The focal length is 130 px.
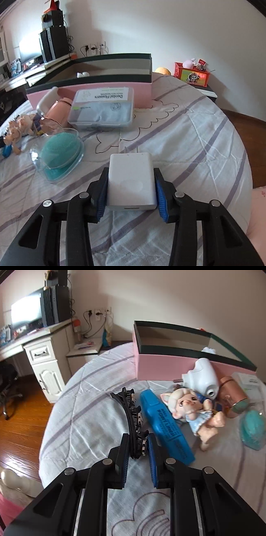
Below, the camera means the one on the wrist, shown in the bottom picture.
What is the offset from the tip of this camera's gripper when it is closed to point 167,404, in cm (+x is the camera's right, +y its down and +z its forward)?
(3.6, -3.5, 1.4)

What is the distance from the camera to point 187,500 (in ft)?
0.138

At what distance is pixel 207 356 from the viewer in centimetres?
16.9

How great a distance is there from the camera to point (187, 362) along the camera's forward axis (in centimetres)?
17.8

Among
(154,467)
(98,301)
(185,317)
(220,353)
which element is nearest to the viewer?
(154,467)

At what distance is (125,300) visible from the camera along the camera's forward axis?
0.927 metres

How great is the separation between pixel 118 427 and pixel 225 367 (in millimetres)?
211

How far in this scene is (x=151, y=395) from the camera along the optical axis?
6.05 inches

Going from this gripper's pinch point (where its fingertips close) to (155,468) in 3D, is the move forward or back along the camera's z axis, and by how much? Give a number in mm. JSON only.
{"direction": "back", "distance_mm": 60}

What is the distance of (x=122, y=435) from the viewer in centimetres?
12.7

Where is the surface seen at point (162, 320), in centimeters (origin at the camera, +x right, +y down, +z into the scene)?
(30.2, -86.3, 108.5)

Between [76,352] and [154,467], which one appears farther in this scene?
[76,352]

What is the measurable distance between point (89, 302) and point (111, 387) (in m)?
1.288

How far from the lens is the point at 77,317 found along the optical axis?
99.2cm

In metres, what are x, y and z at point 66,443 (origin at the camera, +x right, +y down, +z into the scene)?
(-0.071, 0.043, 0.117)

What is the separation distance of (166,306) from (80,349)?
94.5 centimetres

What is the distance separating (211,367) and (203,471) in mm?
152

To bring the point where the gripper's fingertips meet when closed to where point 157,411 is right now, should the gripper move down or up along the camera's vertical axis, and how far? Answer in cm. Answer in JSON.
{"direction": "up", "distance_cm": 2.8}

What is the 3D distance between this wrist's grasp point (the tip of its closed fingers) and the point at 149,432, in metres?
0.015

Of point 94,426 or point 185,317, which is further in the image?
point 185,317

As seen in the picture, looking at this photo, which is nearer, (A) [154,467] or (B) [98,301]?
(A) [154,467]

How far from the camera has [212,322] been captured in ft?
3.403

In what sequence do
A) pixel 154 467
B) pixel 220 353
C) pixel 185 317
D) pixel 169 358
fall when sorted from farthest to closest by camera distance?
pixel 185 317 > pixel 220 353 > pixel 169 358 > pixel 154 467

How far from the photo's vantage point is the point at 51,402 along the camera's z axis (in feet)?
3.651

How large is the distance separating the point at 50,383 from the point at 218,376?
3.882ft

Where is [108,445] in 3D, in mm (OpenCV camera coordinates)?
(-24, 43, 119)

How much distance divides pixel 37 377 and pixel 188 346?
1.162 metres
